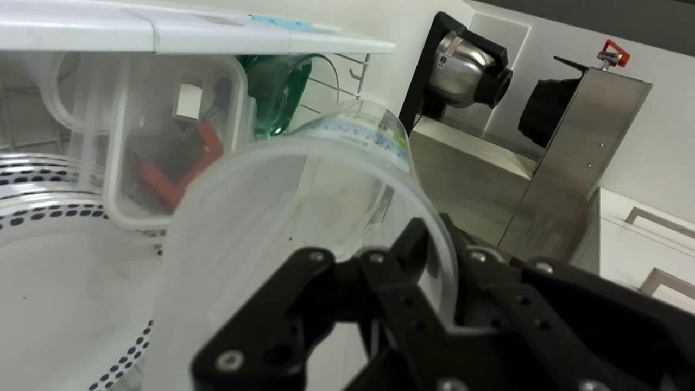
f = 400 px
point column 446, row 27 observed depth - 0.923 m
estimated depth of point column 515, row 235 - 0.903 m
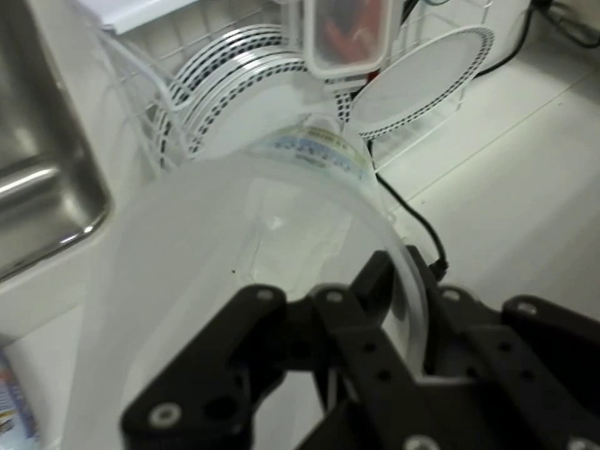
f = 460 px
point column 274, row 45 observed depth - 0.523 m
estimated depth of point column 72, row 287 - 0.638 m
